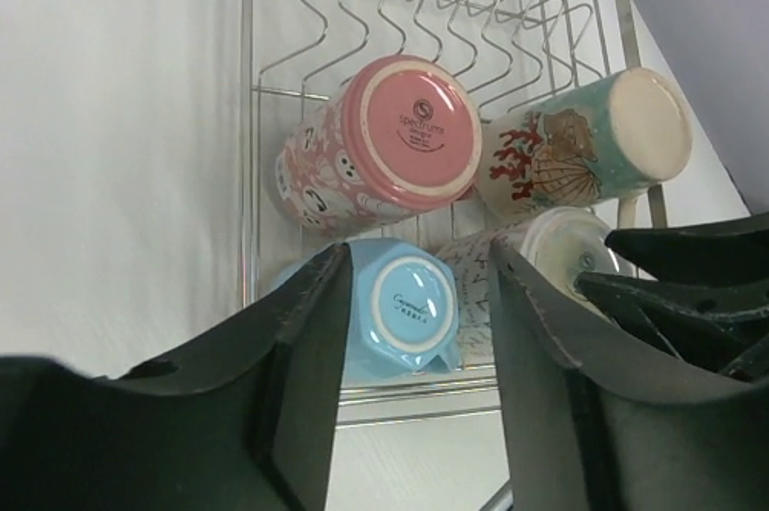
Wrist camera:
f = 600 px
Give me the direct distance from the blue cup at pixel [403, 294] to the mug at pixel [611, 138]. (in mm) Measured point to point, the blue cup at pixel [403, 294] and the mug at pixel [611, 138] are 160mm apart.
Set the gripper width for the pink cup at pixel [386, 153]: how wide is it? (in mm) The width of the pink cup at pixel [386, 153] is 76mm.
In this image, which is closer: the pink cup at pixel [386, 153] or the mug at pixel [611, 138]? The nearer to the camera, of the pink cup at pixel [386, 153] and the mug at pixel [611, 138], is the pink cup.
